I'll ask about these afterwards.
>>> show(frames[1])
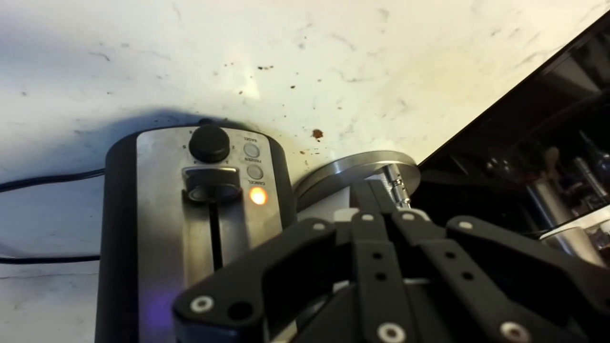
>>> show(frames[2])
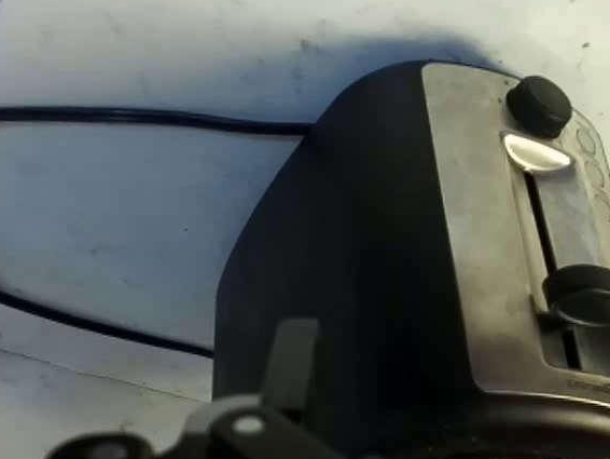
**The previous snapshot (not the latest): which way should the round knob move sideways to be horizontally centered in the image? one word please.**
Right

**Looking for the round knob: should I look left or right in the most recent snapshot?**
Right

